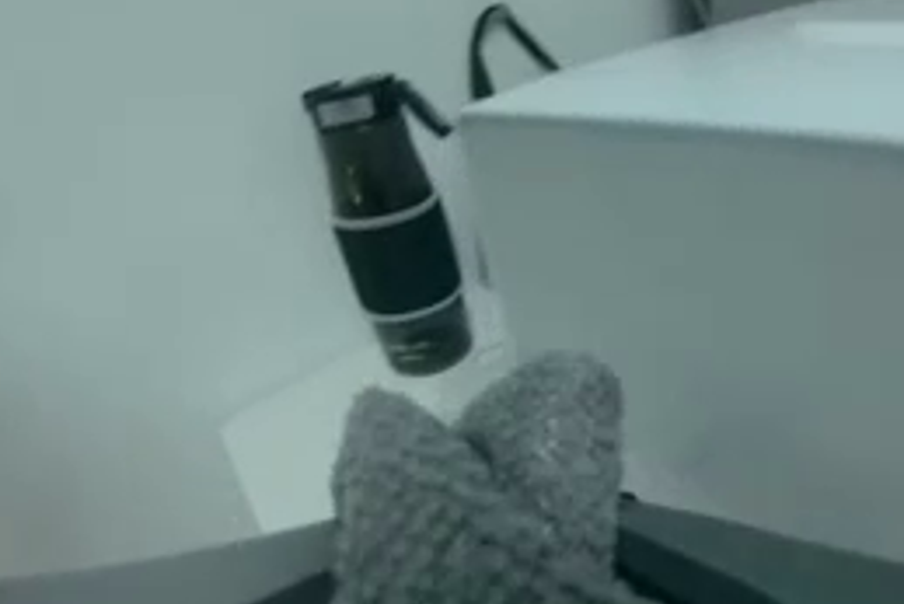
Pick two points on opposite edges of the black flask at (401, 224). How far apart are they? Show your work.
Real span ≈ 24.2 cm
Opposite edges: (366, 77), (437, 372)
Span in pixels = √((437 − 366)² + (372 − 77)²) = 303 px
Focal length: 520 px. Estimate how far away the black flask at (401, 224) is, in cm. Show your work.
Depth = focal length × real span ÷ span in pixels = 520 × 24.2 ÷ 303 = 41.5 cm
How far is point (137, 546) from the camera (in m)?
0.382
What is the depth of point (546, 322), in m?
0.140
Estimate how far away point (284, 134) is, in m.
0.429
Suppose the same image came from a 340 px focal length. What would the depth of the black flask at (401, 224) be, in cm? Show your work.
Depth = focal length × real span ÷ span in pixels = 340 × 24.2 ÷ 303 = 27.2 cm
